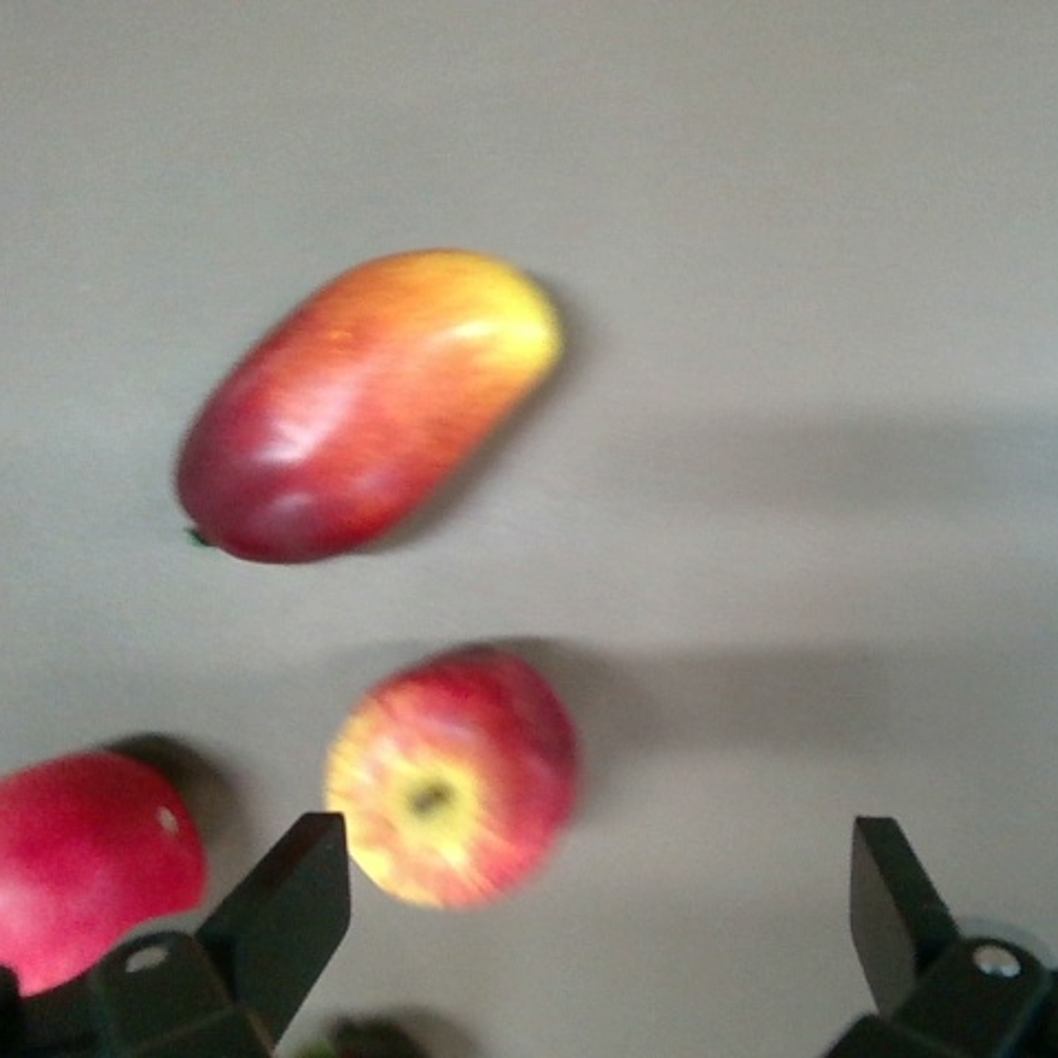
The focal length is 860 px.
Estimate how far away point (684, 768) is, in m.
0.293
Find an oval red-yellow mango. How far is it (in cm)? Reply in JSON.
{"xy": [389, 375], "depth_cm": 23.1}
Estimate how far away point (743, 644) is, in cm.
29.0
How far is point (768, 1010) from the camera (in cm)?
30.0
